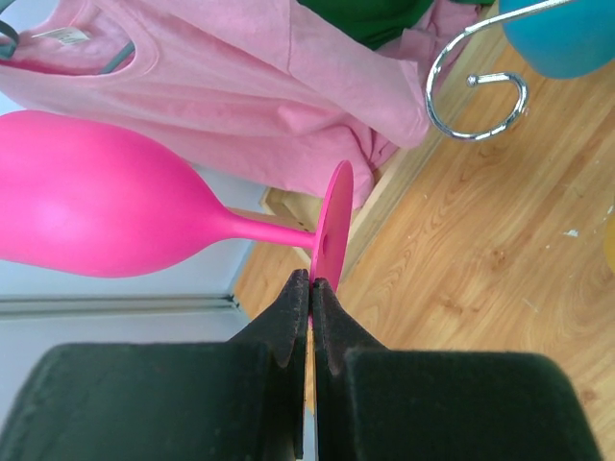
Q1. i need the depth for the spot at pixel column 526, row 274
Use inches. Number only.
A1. 17.6

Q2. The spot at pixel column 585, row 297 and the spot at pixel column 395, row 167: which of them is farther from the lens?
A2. spot at pixel column 395, row 167

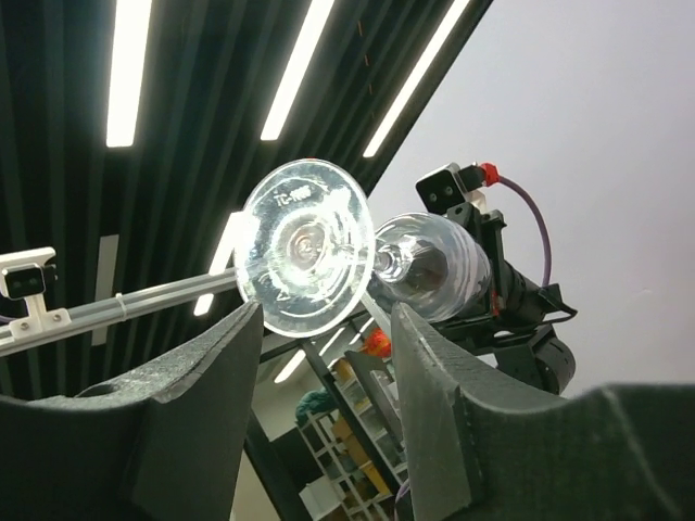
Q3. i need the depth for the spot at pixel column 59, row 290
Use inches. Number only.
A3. 93.5

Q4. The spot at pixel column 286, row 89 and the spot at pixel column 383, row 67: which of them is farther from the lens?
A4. spot at pixel column 383, row 67

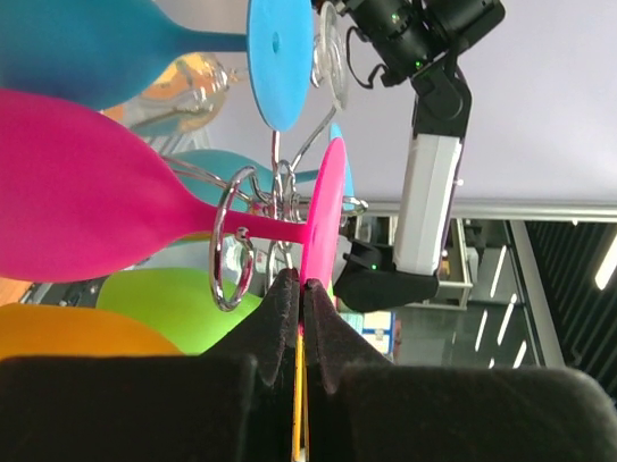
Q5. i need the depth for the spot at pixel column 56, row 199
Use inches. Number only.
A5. 6.1

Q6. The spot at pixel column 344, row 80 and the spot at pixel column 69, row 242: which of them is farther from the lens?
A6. spot at pixel column 344, row 80

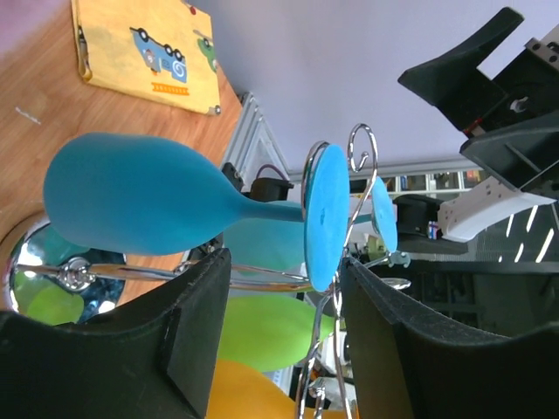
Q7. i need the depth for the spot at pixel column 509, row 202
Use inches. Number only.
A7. 18.4

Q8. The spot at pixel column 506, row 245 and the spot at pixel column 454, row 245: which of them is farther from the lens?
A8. spot at pixel column 506, row 245

